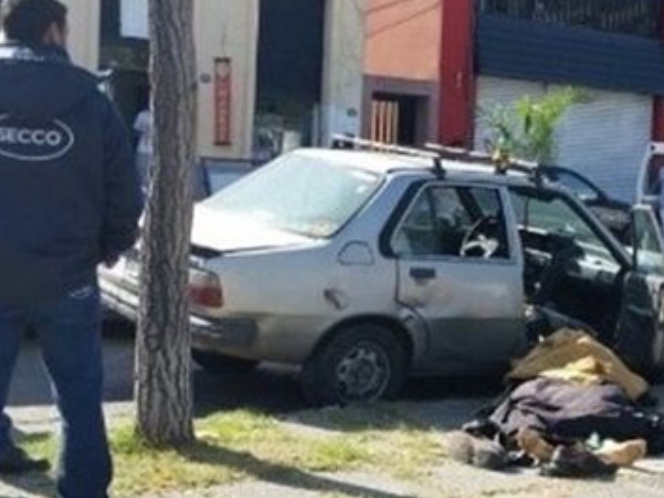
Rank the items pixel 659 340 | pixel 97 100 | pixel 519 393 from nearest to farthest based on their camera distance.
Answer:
pixel 97 100, pixel 519 393, pixel 659 340

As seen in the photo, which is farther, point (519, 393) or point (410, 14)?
point (410, 14)

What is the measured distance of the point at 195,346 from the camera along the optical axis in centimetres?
891

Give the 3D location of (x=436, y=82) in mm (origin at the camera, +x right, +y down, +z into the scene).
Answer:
(1511, -2407, 23157)

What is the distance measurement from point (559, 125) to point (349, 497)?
711 inches

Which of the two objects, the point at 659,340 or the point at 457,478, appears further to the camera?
the point at 659,340

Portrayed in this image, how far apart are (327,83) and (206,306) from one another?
43.7 ft

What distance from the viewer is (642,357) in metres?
9.77

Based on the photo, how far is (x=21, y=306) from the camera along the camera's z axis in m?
5.36

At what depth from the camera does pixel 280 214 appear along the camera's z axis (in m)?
9.52

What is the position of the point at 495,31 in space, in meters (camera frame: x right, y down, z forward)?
(2.40, -3.21, 23.59)

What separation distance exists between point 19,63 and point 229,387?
4.78 metres

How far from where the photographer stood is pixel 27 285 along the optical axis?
5315 millimetres

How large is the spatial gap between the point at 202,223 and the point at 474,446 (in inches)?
102

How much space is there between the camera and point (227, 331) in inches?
344

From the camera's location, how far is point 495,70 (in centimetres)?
2341

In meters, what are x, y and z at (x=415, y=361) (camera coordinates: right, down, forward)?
(0.49, 0.66, 9.41)

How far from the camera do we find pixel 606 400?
7.96 meters

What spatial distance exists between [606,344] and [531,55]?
1433 centimetres

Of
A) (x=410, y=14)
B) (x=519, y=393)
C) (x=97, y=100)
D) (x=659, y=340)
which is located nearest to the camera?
(x=97, y=100)

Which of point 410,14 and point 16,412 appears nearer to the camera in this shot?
point 16,412

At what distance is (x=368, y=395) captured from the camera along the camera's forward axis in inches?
363

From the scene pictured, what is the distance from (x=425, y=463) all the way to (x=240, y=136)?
46.1 feet
